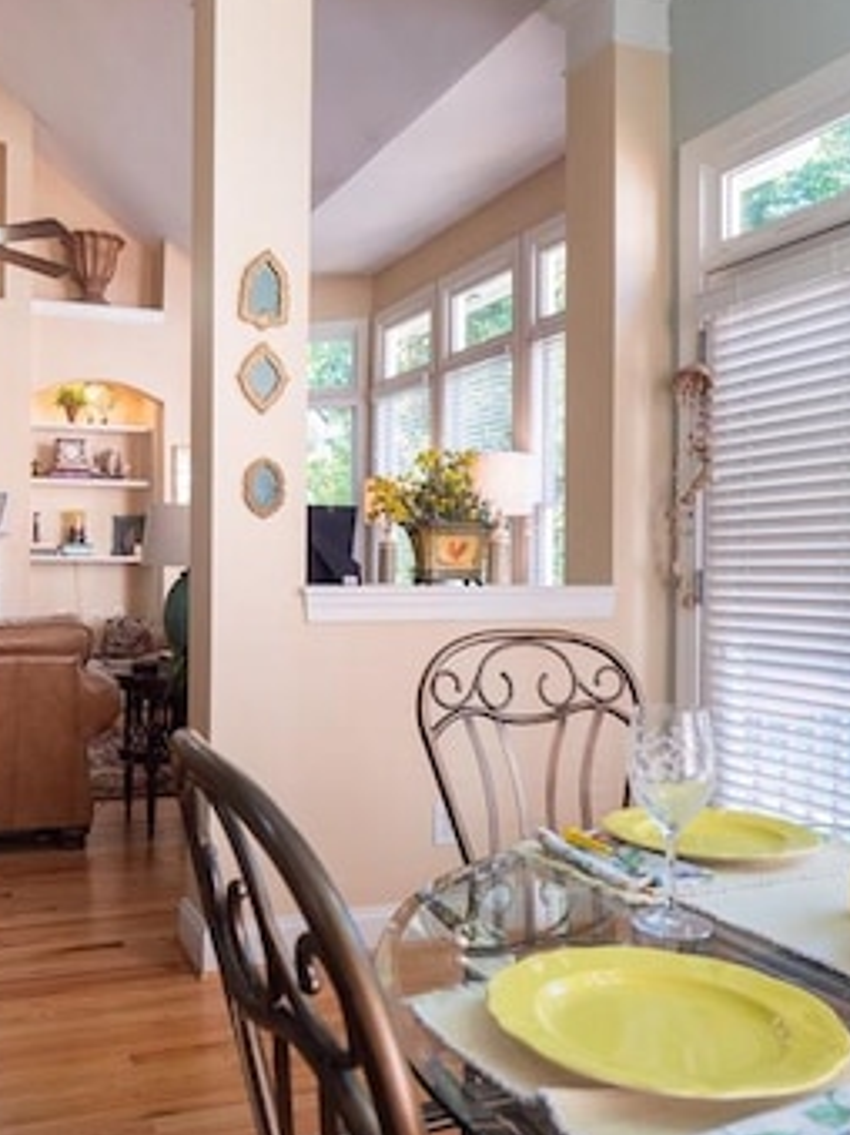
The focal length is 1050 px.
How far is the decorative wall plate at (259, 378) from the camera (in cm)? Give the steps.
Endpoints: (241, 397), (281, 357)
Actual span ≈ 15.7 cm
Span in the image = sqrt((281 - 241)^2 + (397 - 357)^2) = 57 px
Distance = focal length * actual span / span in the image = 1050 * 15.7 / 57 = 289.2 cm
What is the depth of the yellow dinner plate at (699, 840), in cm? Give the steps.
Endpoints: (602, 828), (820, 842)
Actual span ≈ 29.6 cm
Span in the image = sqrt((820 - 602)^2 + (842 - 828)^2) = 218 px
Distance = focal length * actual span / span in the image = 1050 * 29.6 / 218 = 142.6 cm
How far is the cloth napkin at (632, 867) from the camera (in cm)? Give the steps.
Endpoints: (539, 831), (702, 883)
Actual span ≈ 21.1 cm
Span in the image = sqrt((702 - 539)^2 + (883 - 831)^2) = 171 px
Distance = focal length * actual span / span in the image = 1050 * 21.1 / 171 = 129.6 cm
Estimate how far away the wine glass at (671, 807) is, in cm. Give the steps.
Endpoints: (673, 706), (673, 942)
Actual span ≈ 26.0 cm
Span in the image = 942 - 706 = 236 px
Distance = focal length * actual span / span in the image = 1050 * 26.0 / 236 = 115.7 cm
